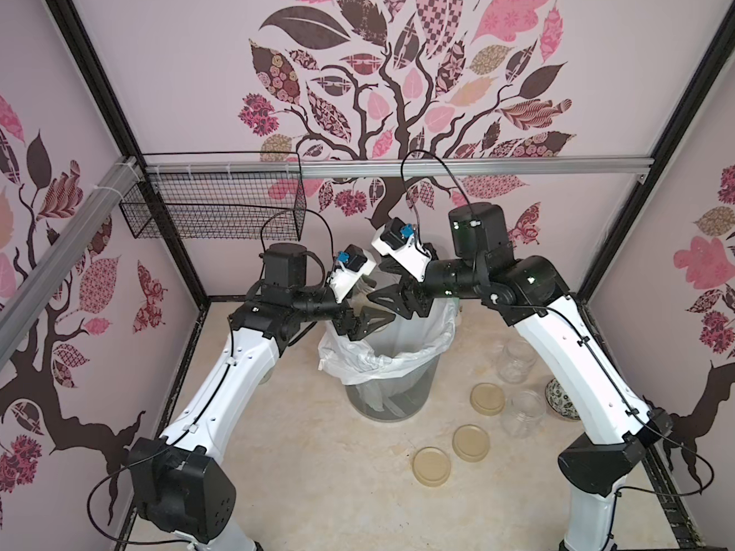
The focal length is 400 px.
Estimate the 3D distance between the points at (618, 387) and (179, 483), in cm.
50.6
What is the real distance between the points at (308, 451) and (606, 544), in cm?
59.9
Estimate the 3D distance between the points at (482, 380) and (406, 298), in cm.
53.5
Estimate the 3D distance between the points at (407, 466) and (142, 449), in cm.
58.9
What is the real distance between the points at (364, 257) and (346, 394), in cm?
46.0
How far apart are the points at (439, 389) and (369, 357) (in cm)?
34.6
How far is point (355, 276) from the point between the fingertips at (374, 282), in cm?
3.7
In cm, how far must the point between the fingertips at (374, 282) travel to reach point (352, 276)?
4.0
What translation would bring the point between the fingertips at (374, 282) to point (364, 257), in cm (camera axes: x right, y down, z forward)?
-1.5, -3.4, -3.3
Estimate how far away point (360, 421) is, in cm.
97.3
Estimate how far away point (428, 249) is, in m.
0.614
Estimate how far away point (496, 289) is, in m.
0.491
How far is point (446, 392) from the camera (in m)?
1.028
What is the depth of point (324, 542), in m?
0.807
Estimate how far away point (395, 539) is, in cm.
81.2
